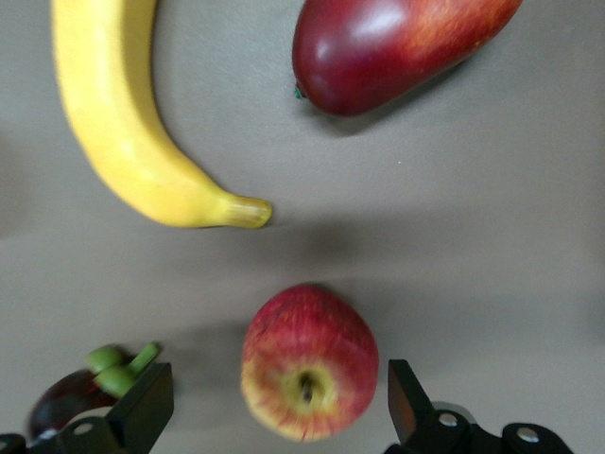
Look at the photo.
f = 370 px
Which of these two is further from the camera: the spot near (309, 361), the green stem near (117, 380)? Answer: The green stem.
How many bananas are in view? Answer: One
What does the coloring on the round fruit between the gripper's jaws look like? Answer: Red streaks fading to yellow
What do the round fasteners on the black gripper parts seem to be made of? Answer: Metal
Depth reading at pixel (260, 437)? Answer: 251 mm.
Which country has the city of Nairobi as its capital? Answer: Kenya
